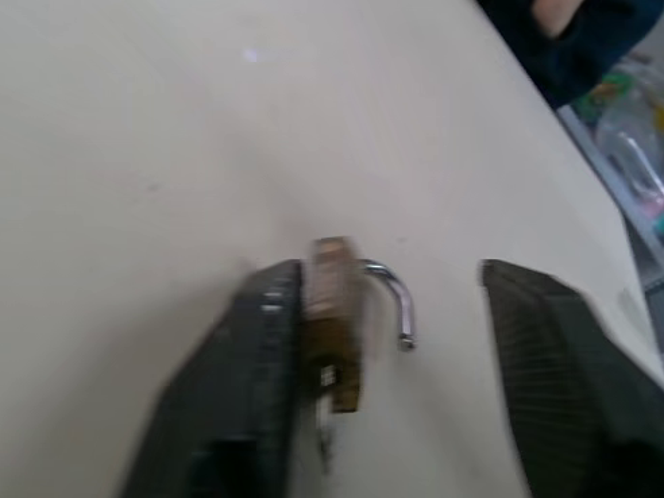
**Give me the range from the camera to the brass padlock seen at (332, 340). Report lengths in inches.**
3.5 in.

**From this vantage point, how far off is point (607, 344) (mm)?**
70 mm.

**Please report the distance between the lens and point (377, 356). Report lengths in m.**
0.109 m.

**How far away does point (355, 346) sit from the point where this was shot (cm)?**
9.1 cm.

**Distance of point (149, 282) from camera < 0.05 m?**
No.

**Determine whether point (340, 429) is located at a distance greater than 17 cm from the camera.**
No.

